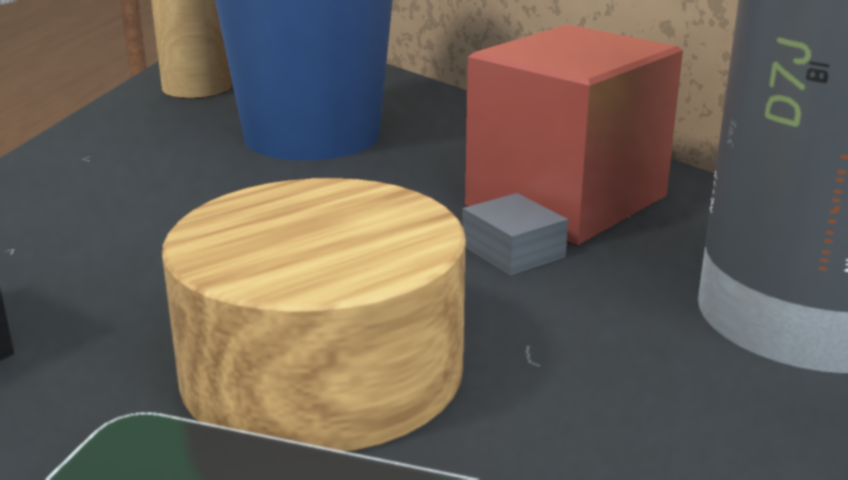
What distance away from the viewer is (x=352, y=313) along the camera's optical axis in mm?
176

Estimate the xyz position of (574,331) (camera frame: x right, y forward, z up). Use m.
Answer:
(0.035, 0.230, -0.021)

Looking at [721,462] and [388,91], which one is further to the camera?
[388,91]

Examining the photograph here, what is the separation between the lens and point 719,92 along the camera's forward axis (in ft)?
1.013

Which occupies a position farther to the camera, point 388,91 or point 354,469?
point 388,91

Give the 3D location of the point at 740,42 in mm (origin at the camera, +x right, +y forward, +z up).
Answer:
(67, 208, 41)

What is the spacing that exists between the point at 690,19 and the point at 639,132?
57 mm

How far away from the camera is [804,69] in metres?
0.193

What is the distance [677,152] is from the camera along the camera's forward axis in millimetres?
328

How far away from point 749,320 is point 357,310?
0.311 feet

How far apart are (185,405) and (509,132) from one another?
119 millimetres

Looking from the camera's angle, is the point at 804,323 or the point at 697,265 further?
the point at 697,265

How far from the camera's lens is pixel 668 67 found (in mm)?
276

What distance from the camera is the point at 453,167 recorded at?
1.061 feet

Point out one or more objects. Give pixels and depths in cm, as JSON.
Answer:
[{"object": "block", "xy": [573, 124], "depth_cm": 25.6}]

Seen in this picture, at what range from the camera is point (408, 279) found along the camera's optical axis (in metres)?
0.183

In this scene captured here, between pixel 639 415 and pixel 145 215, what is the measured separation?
6.27 inches

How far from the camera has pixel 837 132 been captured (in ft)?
0.634
